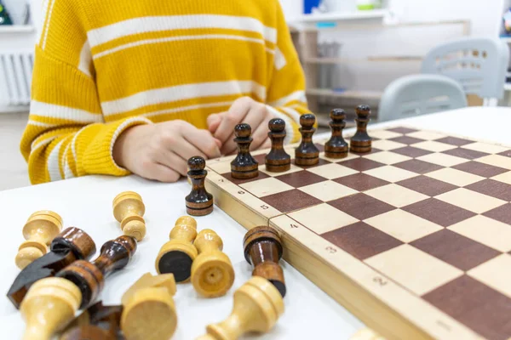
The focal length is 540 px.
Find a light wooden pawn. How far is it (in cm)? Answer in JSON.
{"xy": [211, 266], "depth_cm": 36.8}
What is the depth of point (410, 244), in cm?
39.6
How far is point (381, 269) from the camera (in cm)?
36.6
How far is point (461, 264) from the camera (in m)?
0.37
